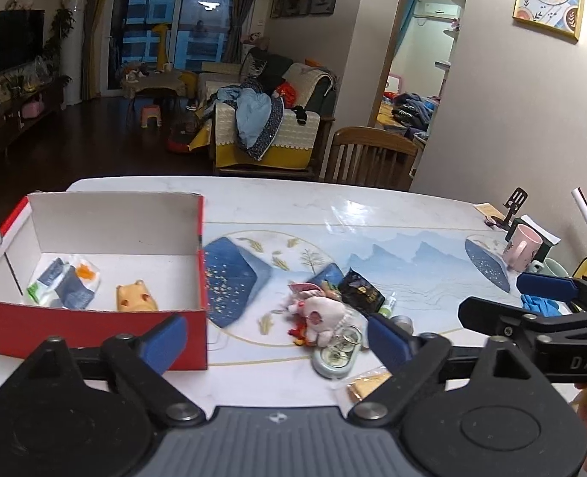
[request] Next, the distance between the black packet seen at (360, 291) and the yellow toy seen at (136, 296).
[A] 104.7 cm
[B] 30.1 cm
[C] 195.1 cm
[D] 56.1 cm
[reply] [B] 30.1 cm
[request] is the crumpled packet seen at (62, 282) more distant from the lens than the small green-capped bottle seen at (386, 305)
[A] Yes
[B] No
[reply] [B] No
[request] Please compute the straight-line distance between the small green-capped bottle seen at (386, 305) and the pink mug seen at (521, 246).
[A] 92.0 cm
[B] 43.0 cm
[reply] [B] 43.0 cm
[request] Depth-wise, which is further back, the pink mug seen at (521, 246) or the pink plush toy seen at (321, 315)?
[A] the pink plush toy
[B] the pink mug
[reply] [B] the pink mug
